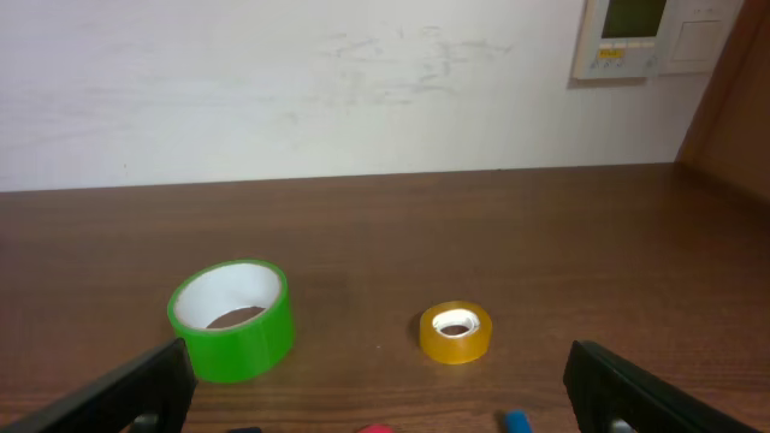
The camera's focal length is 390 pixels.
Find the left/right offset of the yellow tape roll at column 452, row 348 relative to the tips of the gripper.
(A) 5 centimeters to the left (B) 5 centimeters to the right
(B)
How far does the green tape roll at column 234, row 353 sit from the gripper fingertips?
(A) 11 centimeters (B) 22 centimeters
(B)
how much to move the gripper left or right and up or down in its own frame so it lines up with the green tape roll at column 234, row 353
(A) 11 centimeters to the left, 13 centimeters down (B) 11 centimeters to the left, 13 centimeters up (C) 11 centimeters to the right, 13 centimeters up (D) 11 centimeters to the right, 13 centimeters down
(A)
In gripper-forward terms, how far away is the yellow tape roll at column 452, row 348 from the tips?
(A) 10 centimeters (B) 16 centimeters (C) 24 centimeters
(B)
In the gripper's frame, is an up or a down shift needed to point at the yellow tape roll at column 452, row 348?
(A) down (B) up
(A)
